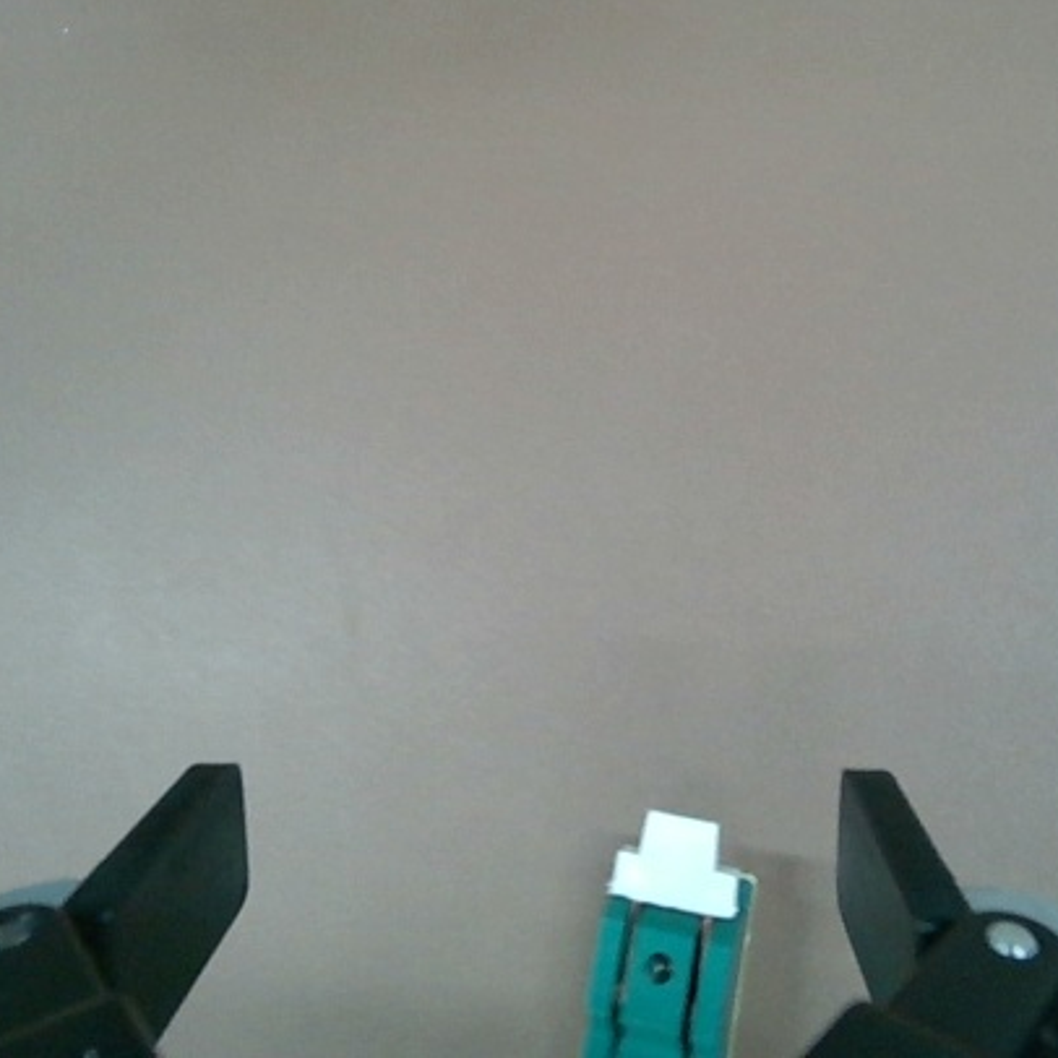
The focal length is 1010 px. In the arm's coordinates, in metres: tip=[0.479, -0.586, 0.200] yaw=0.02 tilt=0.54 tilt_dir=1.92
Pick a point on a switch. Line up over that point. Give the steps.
Switch: at (678, 952)
Going straight down, the gripper lands at: (675, 853)
Offset right in the image ≈ 0.000 m
Offset up in the image ≈ -0.027 m
Image right, in the arm's axes = (cos(yaw), sin(yaw)) = (cos(0.02), sin(0.02)) = (1.000, 0.020)
Image up, in the arm's axes = (-sin(yaw), cos(yaw)) = (-0.020, 1.000)
Move = offset right × image right + offset up × image up = 0.000 × (1.000, 0.020) + (-0.027) × (-0.020, 1.000) = (0.001, -0.027) m
Goal = tip + move = (0.479, -0.586) + (0.001, -0.027) = (0.480, -0.613) m
Distance to move = √(0.001² + (-0.027)²) = 0.027 m
Lined up already (within 0.02 m)? 0.027 ≥ 0.02, so no
